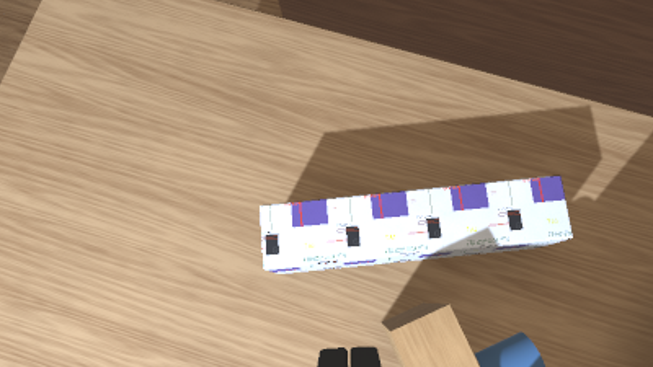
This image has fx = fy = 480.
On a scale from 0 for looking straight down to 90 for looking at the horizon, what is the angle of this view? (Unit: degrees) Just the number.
14
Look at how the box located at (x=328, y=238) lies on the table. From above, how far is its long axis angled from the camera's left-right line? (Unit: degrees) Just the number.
5
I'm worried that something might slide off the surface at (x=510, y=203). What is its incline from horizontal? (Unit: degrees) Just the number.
0
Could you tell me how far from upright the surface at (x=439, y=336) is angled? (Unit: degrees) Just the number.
90
